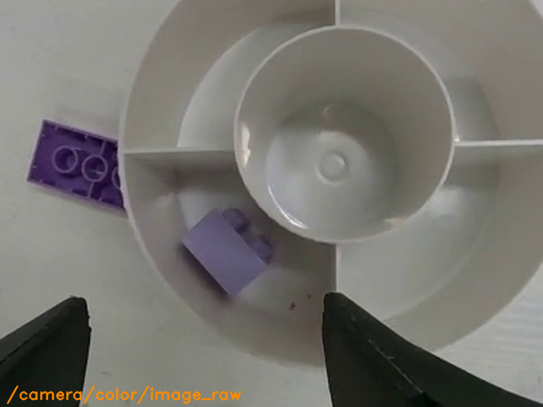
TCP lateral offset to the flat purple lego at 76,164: left 66 mm
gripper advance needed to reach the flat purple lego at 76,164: 121 mm
